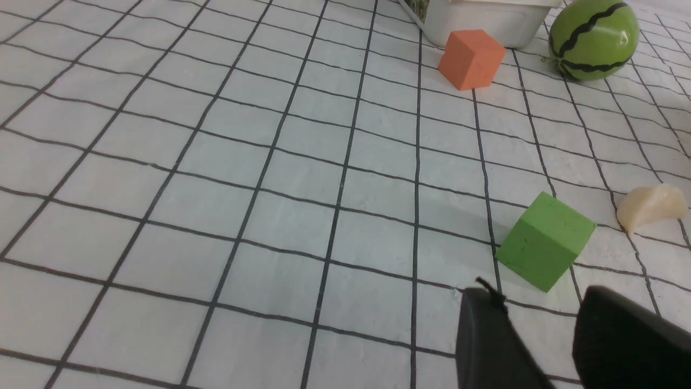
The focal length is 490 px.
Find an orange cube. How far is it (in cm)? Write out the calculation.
Location: (471, 58)
Opposite edges: (456, 89), (483, 31)
Apparent size = √((483 − 456)² + (89 − 31)²) = 64 px
True size ≈ 5.4 cm
Distance from the camera = focal length × true size / apparent size = 490 × 5.4 / 64 = 41.3 cm
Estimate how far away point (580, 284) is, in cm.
28.5
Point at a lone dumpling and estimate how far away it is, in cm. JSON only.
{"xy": [650, 205], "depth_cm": 33.0}
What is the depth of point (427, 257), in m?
0.28
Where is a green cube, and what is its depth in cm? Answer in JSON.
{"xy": [545, 240], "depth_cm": 25.3}
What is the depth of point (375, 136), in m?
0.34
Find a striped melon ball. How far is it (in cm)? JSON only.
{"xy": [594, 39], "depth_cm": 42.1}
